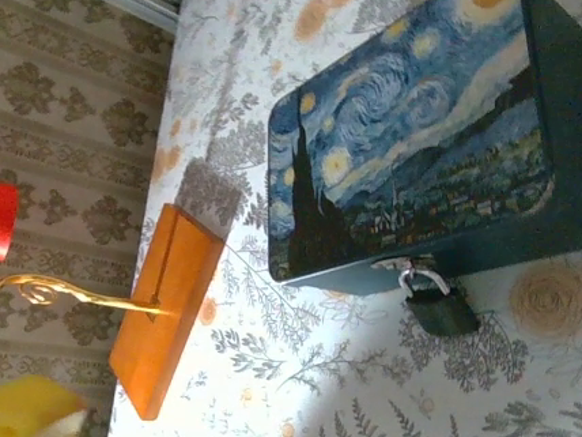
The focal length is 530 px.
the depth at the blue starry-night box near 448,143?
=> Looks like 24.7 cm.
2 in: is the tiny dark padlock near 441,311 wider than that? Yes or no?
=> no
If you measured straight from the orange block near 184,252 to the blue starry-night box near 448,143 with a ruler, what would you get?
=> I'd say 34.4 cm.
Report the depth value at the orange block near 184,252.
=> It's about 55.4 cm away.
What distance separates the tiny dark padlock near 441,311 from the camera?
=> 29.1 cm from the camera.
